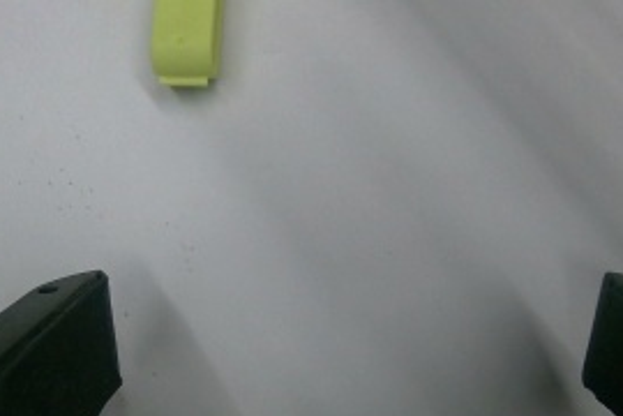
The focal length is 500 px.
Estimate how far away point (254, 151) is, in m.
0.111
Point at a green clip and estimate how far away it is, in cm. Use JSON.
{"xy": [185, 45], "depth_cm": 10.3}
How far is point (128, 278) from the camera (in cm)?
10.5
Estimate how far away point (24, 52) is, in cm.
11.3
